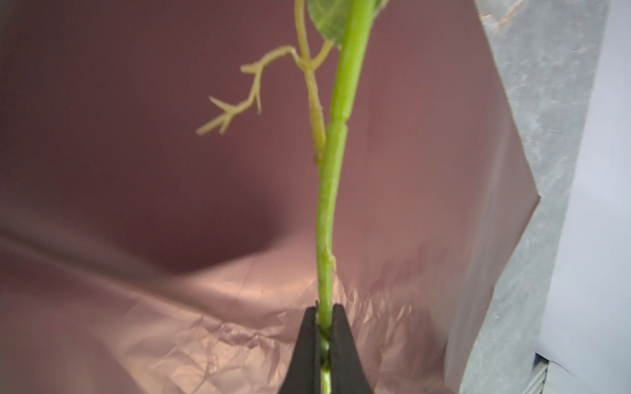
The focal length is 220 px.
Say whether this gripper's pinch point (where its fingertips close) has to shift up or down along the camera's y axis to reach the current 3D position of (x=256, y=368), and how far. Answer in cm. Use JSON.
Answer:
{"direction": "down", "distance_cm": 5.1}

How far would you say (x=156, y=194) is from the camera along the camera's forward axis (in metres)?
0.098

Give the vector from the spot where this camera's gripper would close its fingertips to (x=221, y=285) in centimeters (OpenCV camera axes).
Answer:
(-5.1, -0.4, 2.5)

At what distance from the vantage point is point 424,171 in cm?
17.9

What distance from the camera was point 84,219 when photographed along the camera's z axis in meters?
0.089

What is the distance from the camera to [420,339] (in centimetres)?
22.0

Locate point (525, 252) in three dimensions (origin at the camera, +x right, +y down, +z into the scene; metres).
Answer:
(0.286, 0.076, 0.304)

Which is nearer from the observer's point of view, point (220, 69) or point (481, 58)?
point (220, 69)

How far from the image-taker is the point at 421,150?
173 millimetres

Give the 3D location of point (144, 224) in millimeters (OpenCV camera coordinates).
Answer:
(-77, 13, 98)

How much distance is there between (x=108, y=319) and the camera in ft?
0.323

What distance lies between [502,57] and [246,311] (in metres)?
0.286

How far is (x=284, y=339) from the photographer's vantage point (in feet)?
0.474

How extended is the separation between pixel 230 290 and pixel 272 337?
44 millimetres

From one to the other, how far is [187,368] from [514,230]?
0.355 m

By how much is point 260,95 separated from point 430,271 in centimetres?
20.1

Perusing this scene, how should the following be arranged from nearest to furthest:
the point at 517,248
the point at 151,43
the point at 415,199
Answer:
1. the point at 151,43
2. the point at 415,199
3. the point at 517,248

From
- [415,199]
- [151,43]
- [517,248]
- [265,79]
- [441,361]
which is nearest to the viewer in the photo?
[151,43]

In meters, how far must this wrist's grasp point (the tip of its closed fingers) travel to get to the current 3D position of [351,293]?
0.078

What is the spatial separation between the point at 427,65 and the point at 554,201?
32.5 cm

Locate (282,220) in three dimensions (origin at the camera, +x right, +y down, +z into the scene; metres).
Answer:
(-0.021, 0.015, 0.129)

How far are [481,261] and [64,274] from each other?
0.332m

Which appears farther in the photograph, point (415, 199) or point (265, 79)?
point (415, 199)

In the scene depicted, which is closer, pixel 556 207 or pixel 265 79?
pixel 265 79

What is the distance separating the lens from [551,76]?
0.251m

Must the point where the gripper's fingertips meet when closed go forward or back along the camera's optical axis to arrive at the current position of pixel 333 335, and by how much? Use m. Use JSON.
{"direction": "back", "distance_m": 0.018}

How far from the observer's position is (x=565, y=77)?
26.8 centimetres
